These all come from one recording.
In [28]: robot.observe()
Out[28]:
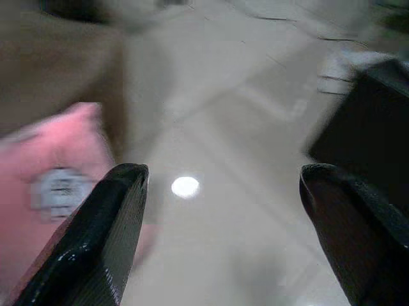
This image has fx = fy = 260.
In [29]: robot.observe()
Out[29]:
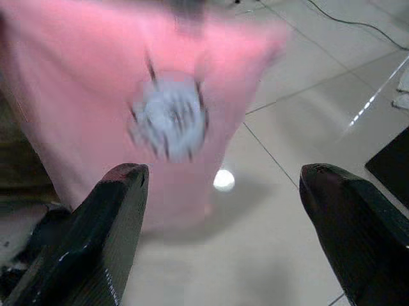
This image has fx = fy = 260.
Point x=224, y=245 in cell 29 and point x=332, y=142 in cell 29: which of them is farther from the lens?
Point x=332, y=142 in cell 29.

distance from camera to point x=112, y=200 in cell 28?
68mm.

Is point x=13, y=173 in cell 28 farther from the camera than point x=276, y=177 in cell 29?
Nope.

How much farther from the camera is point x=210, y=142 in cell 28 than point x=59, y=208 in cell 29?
389mm.

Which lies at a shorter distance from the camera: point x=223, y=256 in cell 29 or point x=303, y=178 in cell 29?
Point x=303, y=178 in cell 29.

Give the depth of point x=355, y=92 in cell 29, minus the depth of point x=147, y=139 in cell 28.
167mm.

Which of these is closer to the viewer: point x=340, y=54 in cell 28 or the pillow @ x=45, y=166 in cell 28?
The pillow @ x=45, y=166 in cell 28.

